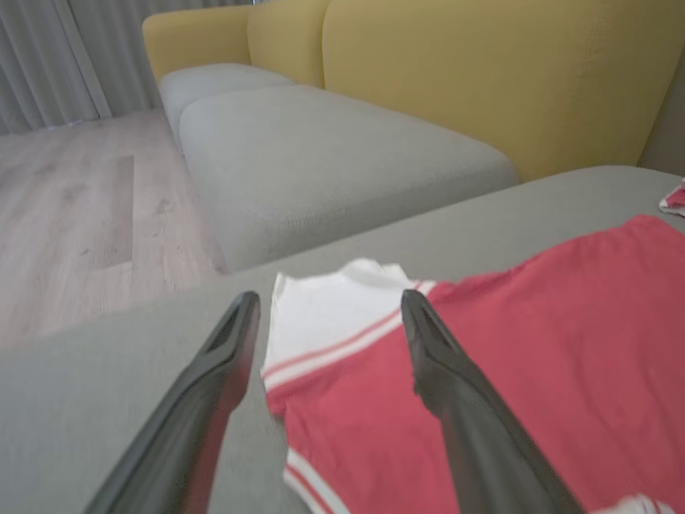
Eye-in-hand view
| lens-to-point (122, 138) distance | 231.3 centimetres |
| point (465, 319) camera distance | 27.2 centimetres |
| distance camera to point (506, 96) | 74.8 centimetres |
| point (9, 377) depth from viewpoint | 26.5 centimetres |
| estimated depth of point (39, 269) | 105.6 centimetres |
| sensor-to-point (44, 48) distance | 256.1 centimetres |
